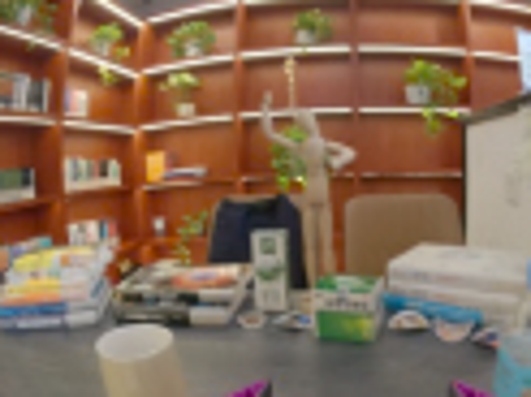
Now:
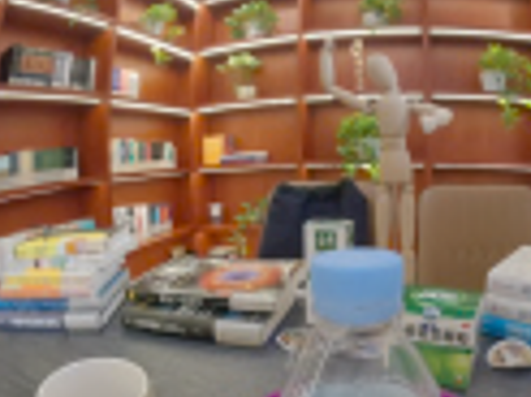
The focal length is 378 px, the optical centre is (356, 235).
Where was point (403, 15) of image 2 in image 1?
[334, 33]
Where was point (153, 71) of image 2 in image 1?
[100, 90]
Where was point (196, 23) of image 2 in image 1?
[139, 42]
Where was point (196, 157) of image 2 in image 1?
[139, 174]
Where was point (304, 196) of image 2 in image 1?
[244, 210]
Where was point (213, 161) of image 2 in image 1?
[155, 178]
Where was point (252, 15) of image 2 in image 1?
[192, 35]
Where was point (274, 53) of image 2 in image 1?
[212, 72]
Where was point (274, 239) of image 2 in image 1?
[220, 248]
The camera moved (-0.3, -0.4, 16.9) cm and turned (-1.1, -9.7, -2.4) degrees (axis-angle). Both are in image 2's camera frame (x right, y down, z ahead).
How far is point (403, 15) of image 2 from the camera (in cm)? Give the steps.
Same point in image 1: (334, 33)
Lens distortion: too large to triangulate
Depth: about 222.4 cm
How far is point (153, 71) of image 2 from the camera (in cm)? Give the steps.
Same point in image 1: (100, 90)
Lens distortion: too large to triangulate
Depth: about 213.5 cm
